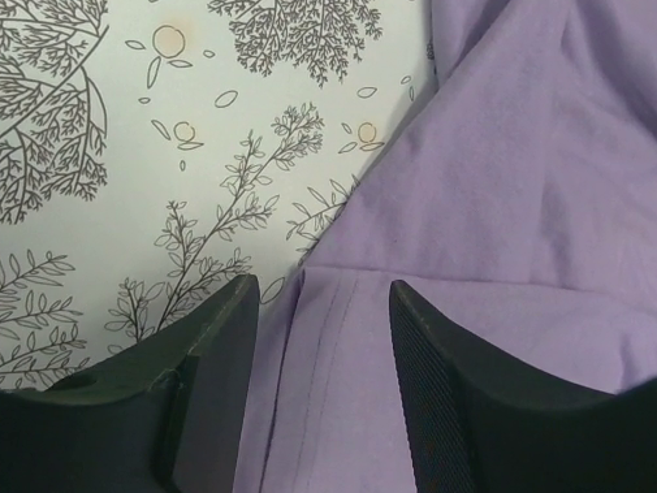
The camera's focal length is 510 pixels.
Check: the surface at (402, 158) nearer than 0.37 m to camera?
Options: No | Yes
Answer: Yes
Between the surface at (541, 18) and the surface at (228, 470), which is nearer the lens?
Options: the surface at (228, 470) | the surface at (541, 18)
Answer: the surface at (228, 470)
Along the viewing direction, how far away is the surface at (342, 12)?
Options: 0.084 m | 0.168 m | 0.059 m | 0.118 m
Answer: 0.168 m
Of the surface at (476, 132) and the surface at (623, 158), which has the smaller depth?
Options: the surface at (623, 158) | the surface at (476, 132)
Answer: the surface at (476, 132)
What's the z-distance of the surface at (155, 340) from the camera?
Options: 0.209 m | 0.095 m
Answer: 0.095 m
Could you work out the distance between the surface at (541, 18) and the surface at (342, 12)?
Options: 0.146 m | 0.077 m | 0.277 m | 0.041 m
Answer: 0.077 m
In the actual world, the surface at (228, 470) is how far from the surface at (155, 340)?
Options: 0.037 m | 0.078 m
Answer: 0.037 m
